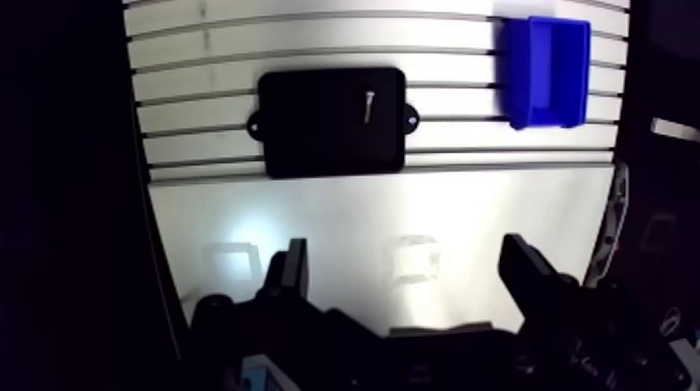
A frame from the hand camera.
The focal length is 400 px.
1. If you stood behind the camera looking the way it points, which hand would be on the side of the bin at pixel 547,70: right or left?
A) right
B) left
A
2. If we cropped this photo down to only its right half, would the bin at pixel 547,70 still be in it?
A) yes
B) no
A
